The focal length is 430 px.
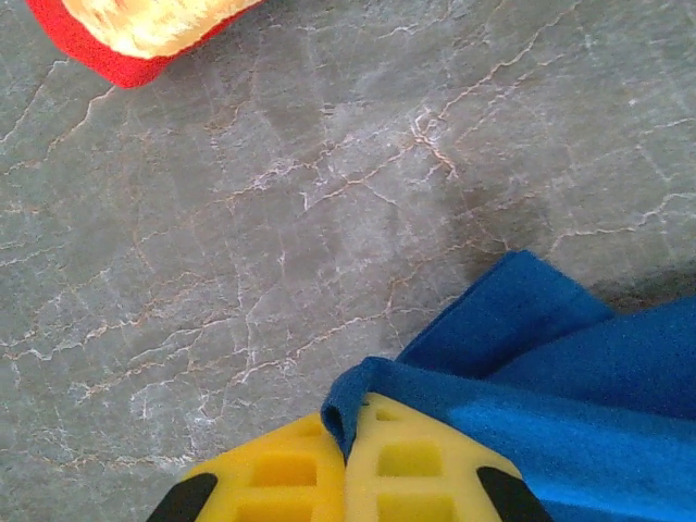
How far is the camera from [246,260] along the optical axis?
0.507 ft

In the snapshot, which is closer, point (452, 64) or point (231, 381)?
point (452, 64)

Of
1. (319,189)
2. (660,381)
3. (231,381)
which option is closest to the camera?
(660,381)

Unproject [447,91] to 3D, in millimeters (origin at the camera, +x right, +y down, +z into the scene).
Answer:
(31, -51, 127)

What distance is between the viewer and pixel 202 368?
6.59 inches

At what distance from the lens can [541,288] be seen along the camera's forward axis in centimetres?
12.2

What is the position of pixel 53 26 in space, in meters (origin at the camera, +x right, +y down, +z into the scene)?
(-0.081, -0.066, 0.119)

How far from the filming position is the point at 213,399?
6.62 inches

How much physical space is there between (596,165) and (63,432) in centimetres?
23.9

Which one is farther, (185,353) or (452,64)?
(185,353)

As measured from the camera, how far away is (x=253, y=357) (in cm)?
16.0

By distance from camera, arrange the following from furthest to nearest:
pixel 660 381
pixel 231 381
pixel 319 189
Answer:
pixel 231 381
pixel 319 189
pixel 660 381

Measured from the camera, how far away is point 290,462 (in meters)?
0.068

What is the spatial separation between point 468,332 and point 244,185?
3.53 inches

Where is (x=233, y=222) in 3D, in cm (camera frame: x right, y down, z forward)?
(-3.9, -1.4, 15.4)

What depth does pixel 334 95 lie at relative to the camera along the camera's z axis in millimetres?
137

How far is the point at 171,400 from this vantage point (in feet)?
0.573

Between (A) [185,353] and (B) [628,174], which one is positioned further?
(A) [185,353]

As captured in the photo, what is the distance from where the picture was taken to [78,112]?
6.54 inches

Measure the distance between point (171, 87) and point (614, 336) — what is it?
163 mm

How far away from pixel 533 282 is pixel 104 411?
0.596ft

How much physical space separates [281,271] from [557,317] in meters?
0.089
